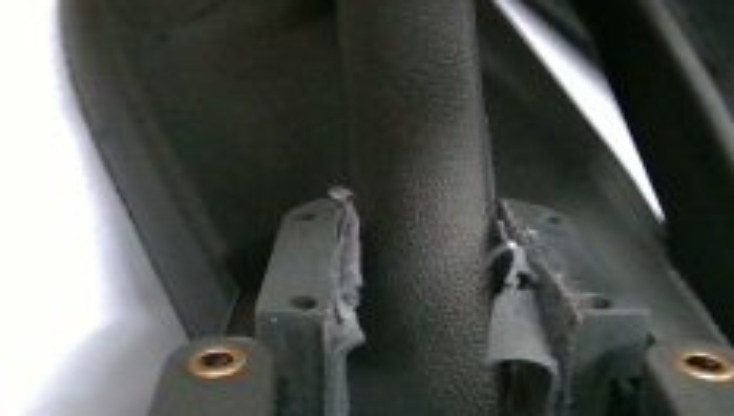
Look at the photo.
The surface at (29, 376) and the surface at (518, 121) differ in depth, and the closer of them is the surface at (29, 376).
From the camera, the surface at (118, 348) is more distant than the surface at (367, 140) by 2.3 centimeters.
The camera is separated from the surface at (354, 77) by 11.3 centimeters.
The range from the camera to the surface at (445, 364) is 9.0 centimeters.
